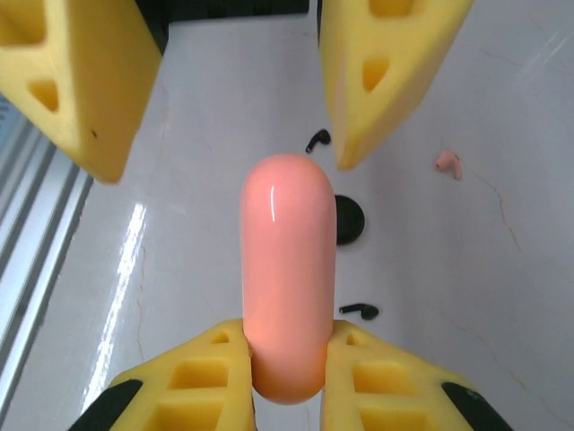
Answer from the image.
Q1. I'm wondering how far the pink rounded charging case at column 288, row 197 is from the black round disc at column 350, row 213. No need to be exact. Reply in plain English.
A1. A straight line from the black round disc at column 350, row 213 to the pink rounded charging case at column 288, row 197 would be 0.26 m long.

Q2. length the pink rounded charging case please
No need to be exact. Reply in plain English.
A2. Taking its longest dimension, the pink rounded charging case measures about 0.05 m.

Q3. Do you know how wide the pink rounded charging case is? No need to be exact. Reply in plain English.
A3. To grasp the pink rounded charging case, the gripper must open about 0.02 m.

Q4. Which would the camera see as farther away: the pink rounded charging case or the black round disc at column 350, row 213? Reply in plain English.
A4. Checking the pink rounded charging case against the black round disc at column 350, row 213, the farther from the camera turns out to be the black round disc.

